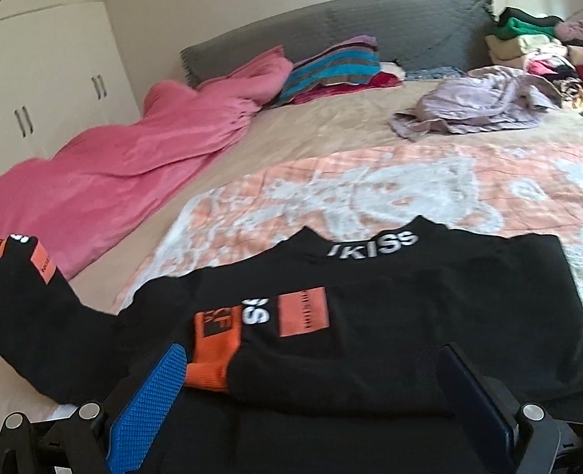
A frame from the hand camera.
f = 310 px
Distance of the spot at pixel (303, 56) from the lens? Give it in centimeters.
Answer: 176.1 cm.
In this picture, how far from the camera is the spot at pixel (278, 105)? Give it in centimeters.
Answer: 165.8 cm.
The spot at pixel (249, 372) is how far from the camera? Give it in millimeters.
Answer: 207 mm.
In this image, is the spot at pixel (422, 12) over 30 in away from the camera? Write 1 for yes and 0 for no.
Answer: 1
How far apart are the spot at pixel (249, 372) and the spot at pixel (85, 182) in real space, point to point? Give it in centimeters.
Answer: 61.3 cm.
